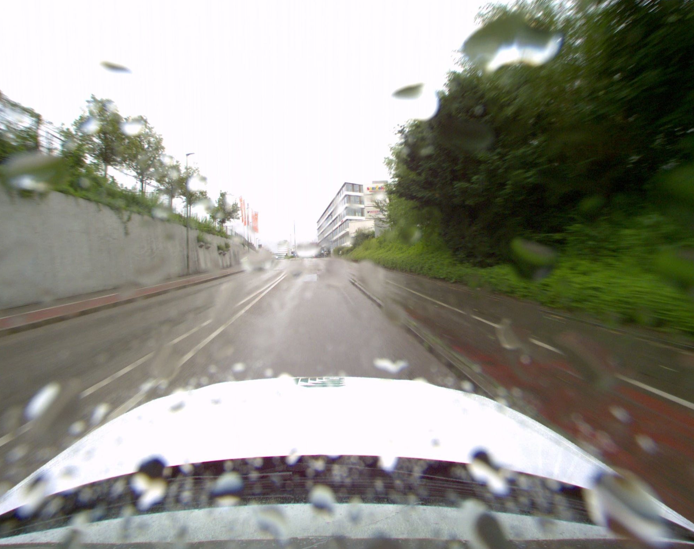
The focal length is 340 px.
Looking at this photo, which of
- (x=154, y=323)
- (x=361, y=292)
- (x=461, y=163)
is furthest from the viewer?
(x=361, y=292)

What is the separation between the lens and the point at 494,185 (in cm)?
1049

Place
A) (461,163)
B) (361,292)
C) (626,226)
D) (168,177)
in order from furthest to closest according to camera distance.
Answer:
(168,177), (361,292), (461,163), (626,226)

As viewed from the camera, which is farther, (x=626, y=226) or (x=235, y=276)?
(x=235, y=276)

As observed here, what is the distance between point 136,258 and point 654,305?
1798cm

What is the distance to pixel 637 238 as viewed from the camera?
272 inches

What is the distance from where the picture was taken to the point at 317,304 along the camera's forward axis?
9.57 metres

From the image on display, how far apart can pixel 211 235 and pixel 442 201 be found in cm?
2300

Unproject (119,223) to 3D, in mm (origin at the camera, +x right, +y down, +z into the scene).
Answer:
(-10553, -2297, 14592)

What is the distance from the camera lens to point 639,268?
6.57m

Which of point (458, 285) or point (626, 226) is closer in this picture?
point (626, 226)

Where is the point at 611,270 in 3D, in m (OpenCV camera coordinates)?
(4.72, -0.10, 6.71)

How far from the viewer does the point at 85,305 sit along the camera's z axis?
400 inches

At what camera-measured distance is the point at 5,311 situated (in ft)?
28.1

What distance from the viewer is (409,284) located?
12408 millimetres

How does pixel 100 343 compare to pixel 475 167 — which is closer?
pixel 100 343

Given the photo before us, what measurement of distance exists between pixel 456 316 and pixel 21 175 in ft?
47.6

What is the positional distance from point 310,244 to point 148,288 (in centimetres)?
4833

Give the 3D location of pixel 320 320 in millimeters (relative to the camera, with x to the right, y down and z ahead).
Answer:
(-632, 986, 7537)

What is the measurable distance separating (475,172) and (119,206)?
14785 millimetres

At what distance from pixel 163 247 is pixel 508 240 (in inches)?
685

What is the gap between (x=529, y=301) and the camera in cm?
760

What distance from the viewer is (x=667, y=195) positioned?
32.3ft
